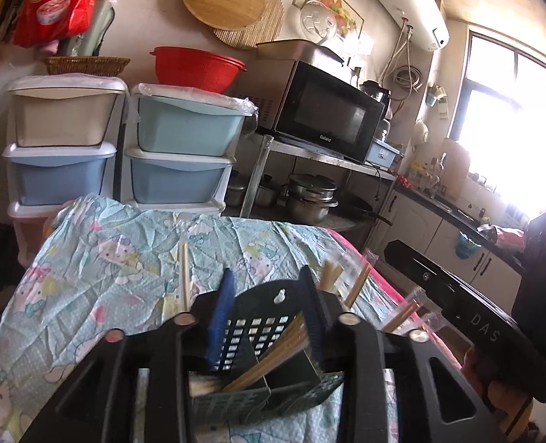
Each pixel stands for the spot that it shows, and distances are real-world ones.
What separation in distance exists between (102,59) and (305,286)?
0.656m

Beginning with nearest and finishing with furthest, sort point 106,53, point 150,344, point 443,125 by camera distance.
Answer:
1. point 150,344
2. point 106,53
3. point 443,125

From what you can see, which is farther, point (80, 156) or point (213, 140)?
point (213, 140)

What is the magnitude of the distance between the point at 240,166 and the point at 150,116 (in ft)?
2.162

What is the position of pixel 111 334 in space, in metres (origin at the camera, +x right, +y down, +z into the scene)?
(-0.056, 0.040, 0.061)

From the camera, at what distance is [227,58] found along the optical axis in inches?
20.07

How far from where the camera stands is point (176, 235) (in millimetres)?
465

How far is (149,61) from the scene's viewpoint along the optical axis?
2.020 feet

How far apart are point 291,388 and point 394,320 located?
0.106 meters

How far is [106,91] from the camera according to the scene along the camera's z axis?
0.375 meters

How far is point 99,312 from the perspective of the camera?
0.787 ft

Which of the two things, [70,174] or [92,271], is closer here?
[92,271]

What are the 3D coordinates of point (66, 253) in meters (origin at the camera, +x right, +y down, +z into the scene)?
(-0.357, 0.056, 0.292)

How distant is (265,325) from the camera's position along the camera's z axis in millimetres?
217

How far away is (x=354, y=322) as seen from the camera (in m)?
0.071

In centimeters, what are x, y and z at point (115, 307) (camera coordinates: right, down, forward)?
(-21.9, 12.2, 26.1)

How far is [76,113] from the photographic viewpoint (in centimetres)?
35.9

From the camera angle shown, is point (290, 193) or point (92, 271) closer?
point (92, 271)

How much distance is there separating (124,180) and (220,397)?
0.614 m

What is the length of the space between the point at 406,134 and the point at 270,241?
1.632 metres

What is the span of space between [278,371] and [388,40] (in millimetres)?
2078

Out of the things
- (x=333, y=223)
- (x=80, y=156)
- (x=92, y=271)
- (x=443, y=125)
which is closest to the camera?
(x=92, y=271)

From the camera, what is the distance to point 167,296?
0.319 meters
